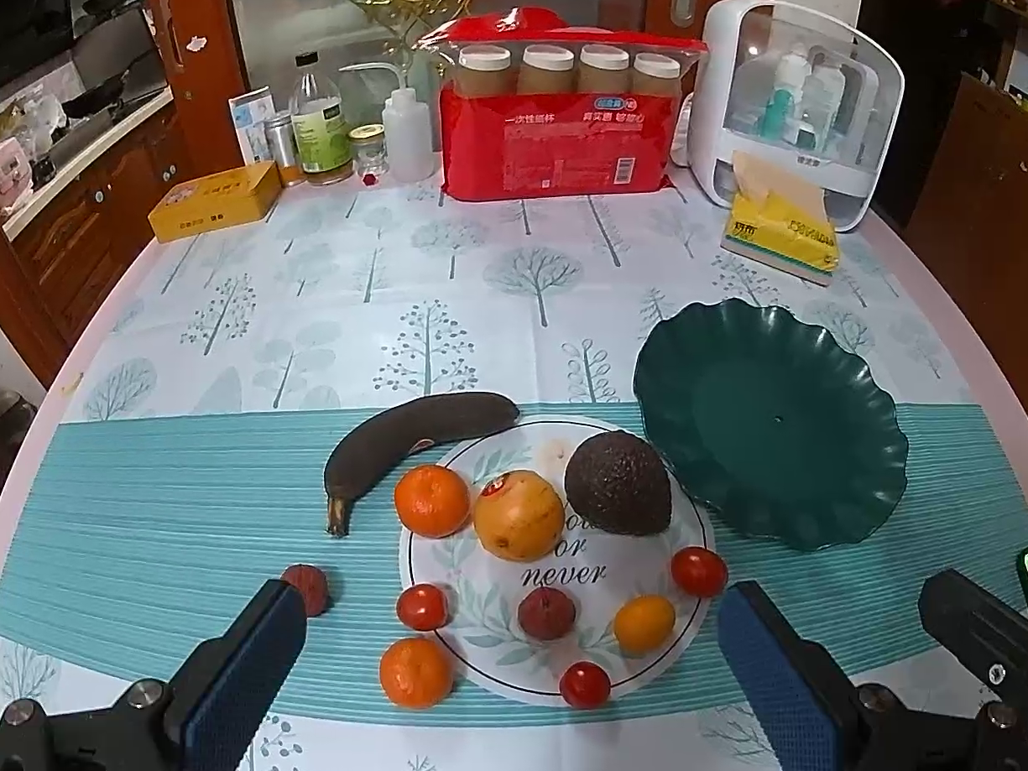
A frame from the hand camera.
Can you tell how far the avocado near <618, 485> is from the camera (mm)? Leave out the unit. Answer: 292
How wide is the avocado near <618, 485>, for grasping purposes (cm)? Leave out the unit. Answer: 6.4
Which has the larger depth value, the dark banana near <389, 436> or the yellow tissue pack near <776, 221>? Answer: yellow tissue pack
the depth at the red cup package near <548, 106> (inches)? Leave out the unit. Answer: 18.4
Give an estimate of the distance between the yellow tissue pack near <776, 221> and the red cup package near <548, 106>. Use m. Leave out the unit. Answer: 0.276
